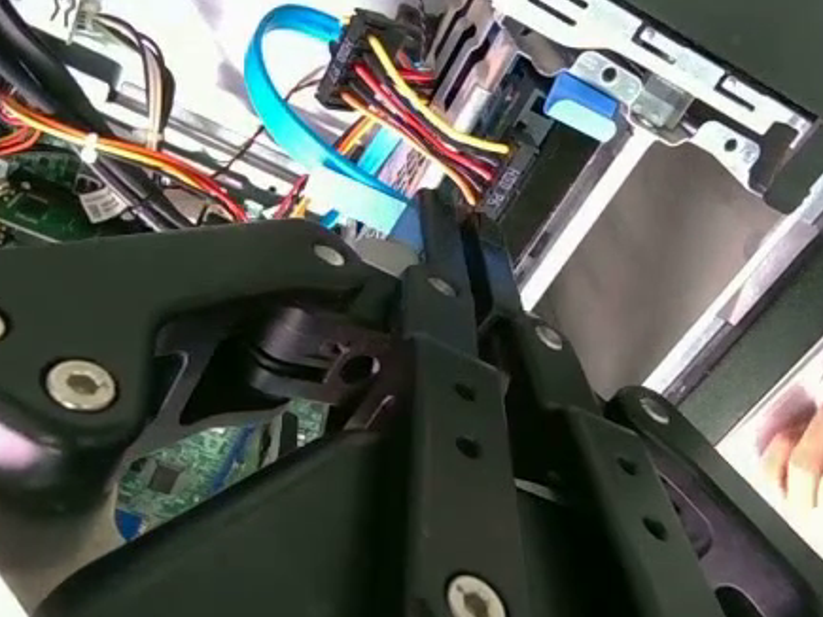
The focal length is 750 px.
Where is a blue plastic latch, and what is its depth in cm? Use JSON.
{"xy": [577, 105], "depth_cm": 16.7}
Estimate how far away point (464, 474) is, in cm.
7.9
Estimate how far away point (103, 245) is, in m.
0.09
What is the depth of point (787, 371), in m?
0.19
